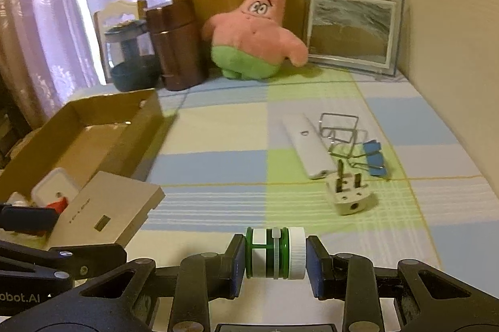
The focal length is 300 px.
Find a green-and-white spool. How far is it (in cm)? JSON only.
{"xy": [275, 252], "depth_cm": 13.0}
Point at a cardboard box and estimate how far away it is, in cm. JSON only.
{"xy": [65, 140], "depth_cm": 48.3}
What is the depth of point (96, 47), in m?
1.388
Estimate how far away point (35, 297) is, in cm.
8.2
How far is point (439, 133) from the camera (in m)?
0.412
